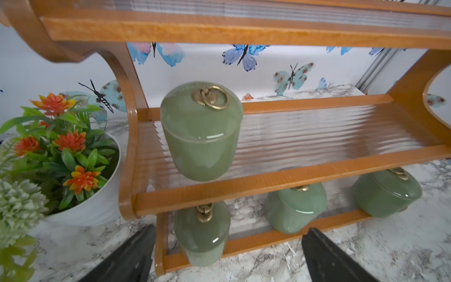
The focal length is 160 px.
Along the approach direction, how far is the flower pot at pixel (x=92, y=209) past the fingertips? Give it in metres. 0.088 m
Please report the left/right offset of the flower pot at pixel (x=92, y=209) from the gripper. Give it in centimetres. left by 18.0 cm
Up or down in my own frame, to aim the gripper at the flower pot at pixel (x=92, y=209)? down
